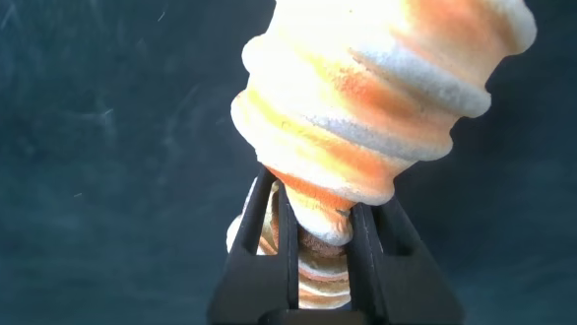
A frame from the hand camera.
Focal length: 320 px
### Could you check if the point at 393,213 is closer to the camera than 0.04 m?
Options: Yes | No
No

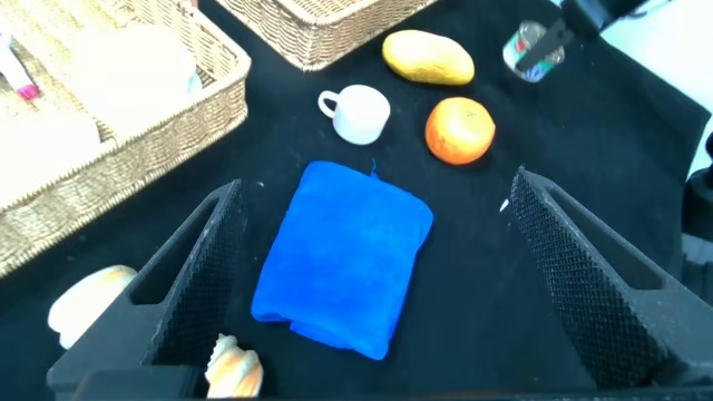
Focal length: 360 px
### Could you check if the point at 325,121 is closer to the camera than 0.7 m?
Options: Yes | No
Yes

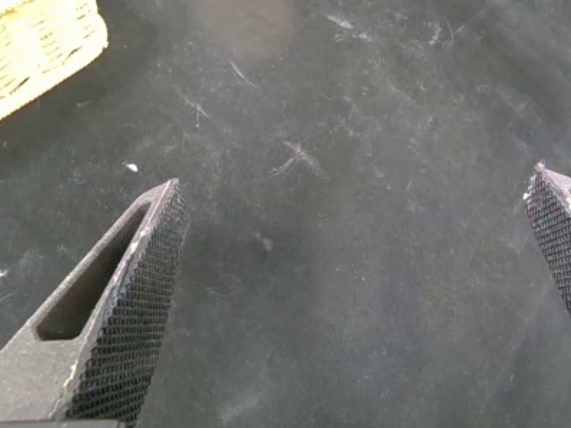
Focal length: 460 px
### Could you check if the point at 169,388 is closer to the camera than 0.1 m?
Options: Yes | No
No

